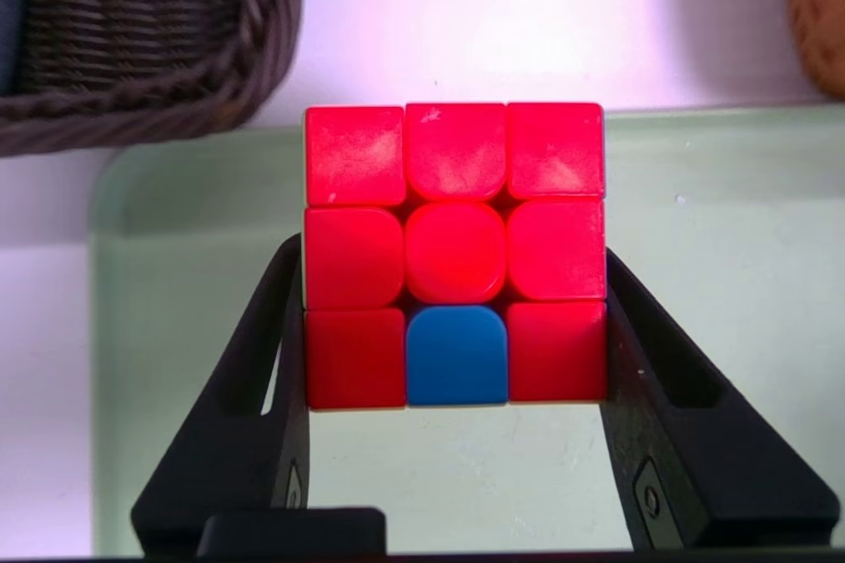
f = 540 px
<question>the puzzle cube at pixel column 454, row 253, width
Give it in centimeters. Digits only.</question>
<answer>5.9</answer>
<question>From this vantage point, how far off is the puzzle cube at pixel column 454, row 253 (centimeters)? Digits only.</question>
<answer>10.6</answer>
